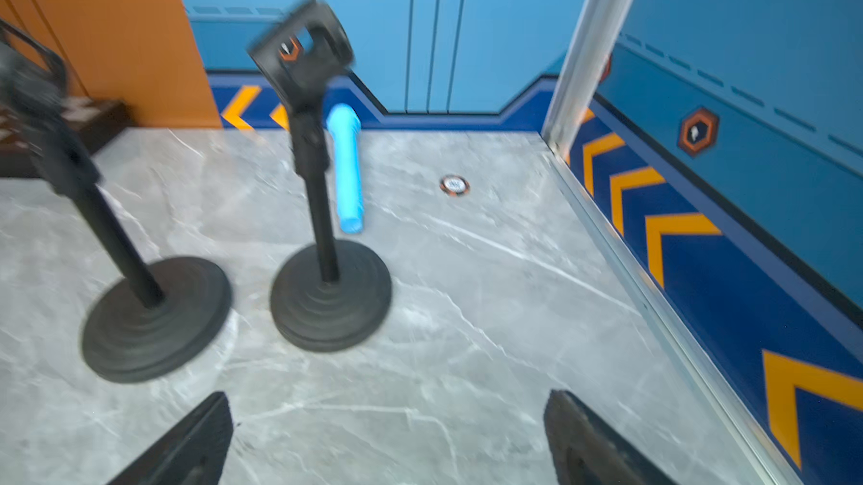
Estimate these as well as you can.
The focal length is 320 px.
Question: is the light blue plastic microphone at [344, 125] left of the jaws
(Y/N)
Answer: Y

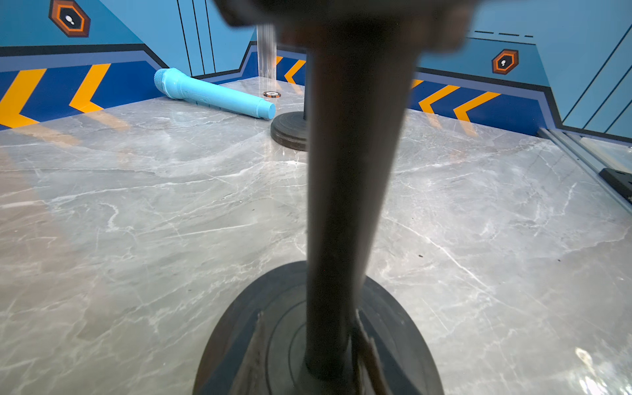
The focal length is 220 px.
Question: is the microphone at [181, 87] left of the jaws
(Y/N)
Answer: Y

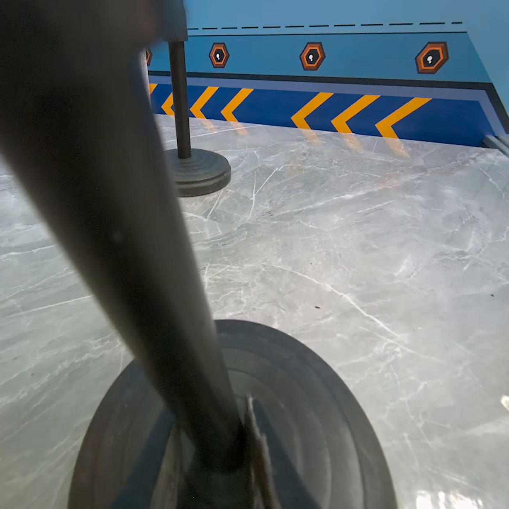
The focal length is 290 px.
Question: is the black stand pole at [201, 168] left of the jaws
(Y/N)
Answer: Y

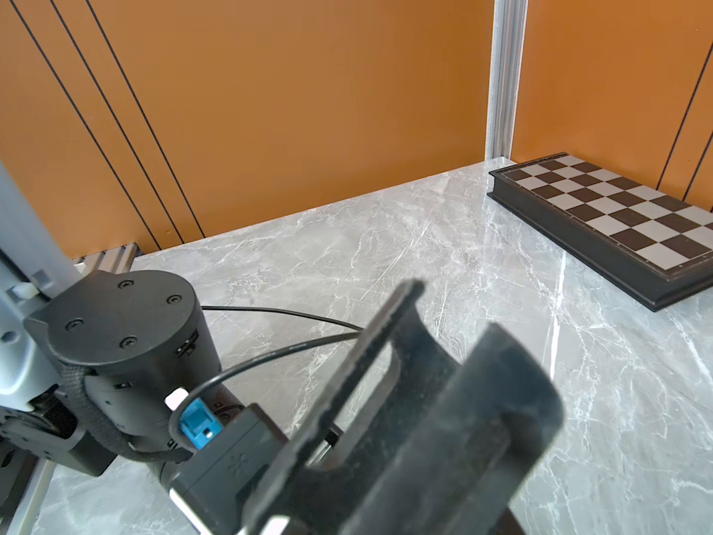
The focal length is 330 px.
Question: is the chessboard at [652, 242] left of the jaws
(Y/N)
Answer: N

